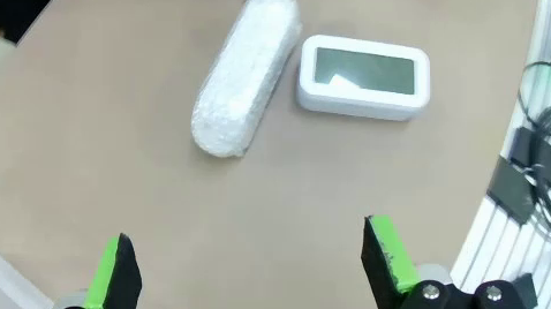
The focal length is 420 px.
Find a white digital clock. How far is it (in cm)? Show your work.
Location: (348, 77)
Endpoints: (360, 115), (369, 42)
Span in the image = sqrt((369 - 360)^2 + (115 - 42)^2) = 74 px
Real span ≈ 7.8 cm
Distance from the camera = focal length * real span / span in the image = 420 * 7.8 / 74 = 44.3 cm
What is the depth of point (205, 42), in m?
0.48
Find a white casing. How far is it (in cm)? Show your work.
Location: (359, 102)
Endpoints: (360, 115), (369, 42)
Span in the image = sqrt((369 - 360)^2 + (115 - 42)^2) = 74 px
Real span ≈ 7.8 cm
Distance from the camera = focal length * real span / span in the image = 420 * 7.8 / 74 = 44.3 cm
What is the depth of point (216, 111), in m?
0.37
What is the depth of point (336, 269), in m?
0.40
